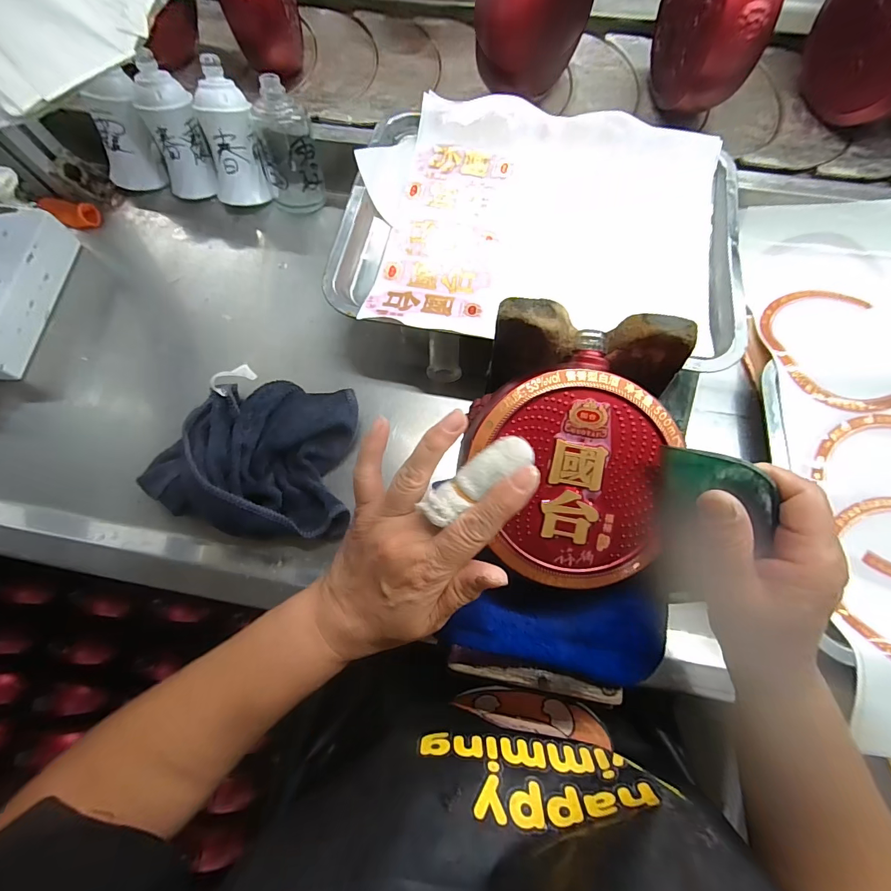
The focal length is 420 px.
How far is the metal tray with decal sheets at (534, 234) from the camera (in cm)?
38.4
